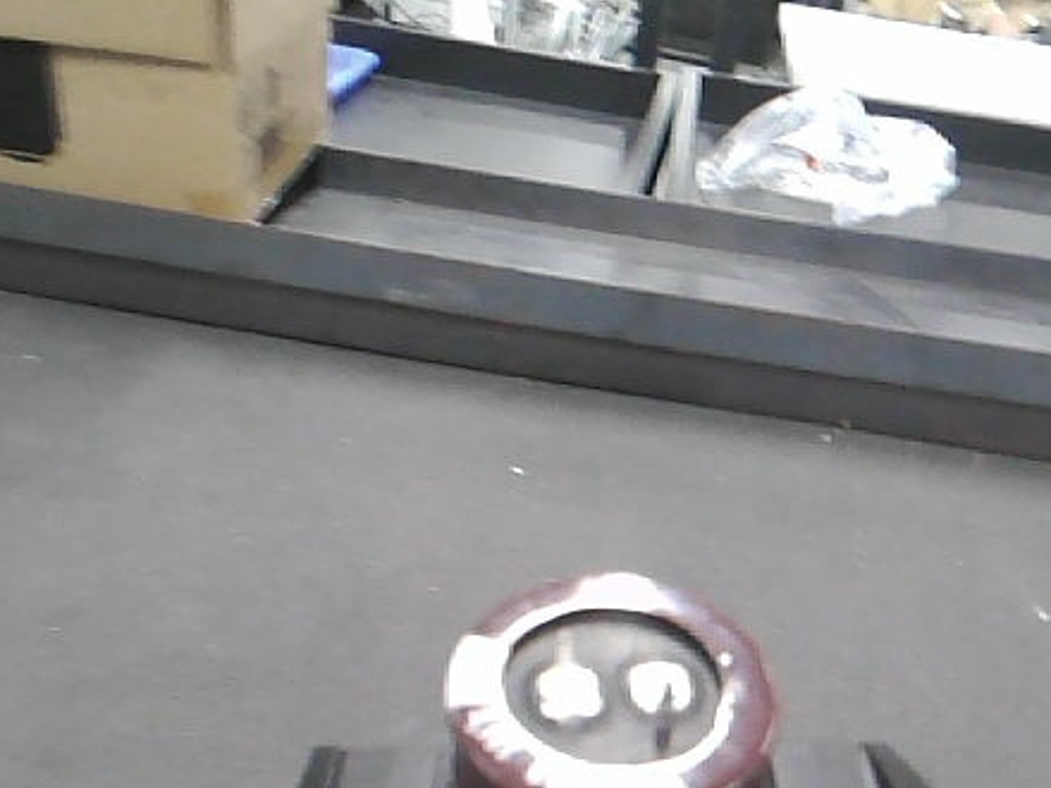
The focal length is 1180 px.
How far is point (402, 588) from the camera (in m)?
0.606
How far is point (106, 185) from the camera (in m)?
0.783
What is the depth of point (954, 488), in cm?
76.2
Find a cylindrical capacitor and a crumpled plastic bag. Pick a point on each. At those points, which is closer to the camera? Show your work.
Cylindrical capacitor: at (605, 767), depth ≈ 10.8 cm
Crumpled plastic bag: at (827, 151), depth ≈ 138.1 cm
Depths: 10.8 < 138.1
Closer: cylindrical capacitor
